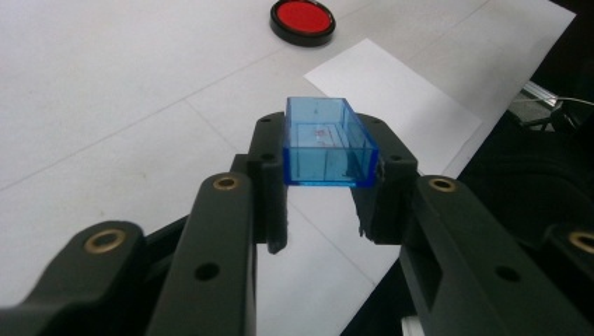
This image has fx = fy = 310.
Let me know the depth of the surface at x=549, y=153. (in meters) 0.305 meters
Camera distance of the surface at x=39, y=213 in meters? 0.178 meters
which one is more distant the surface at x=408, y=118 or the surface at x=402, y=223 the surface at x=408, y=118
